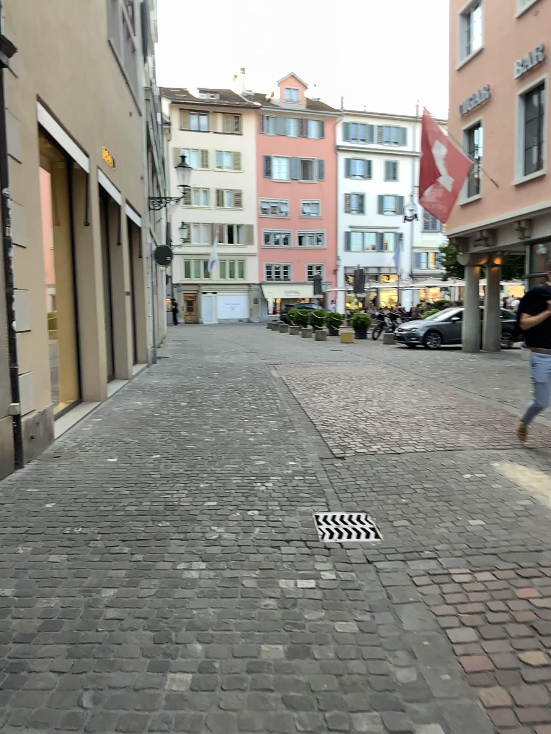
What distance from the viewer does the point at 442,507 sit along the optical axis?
4.08 metres

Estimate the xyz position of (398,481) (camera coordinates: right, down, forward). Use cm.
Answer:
(95, 94, 467)

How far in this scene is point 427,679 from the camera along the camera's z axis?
223 cm

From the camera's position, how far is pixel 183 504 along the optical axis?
162 inches

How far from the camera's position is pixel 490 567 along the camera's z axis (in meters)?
3.14

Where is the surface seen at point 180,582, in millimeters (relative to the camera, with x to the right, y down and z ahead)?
(-454, 1085, 2971)

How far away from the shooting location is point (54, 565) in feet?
10.3

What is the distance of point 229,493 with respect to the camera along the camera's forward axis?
14.4 ft

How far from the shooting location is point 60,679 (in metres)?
2.19

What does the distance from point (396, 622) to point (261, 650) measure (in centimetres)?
63

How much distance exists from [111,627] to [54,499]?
1885 mm

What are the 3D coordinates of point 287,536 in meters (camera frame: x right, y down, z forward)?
(0.07, 1.05, 3.62)

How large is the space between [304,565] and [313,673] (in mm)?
976

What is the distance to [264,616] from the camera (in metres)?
2.66

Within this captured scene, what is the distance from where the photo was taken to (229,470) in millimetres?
4957
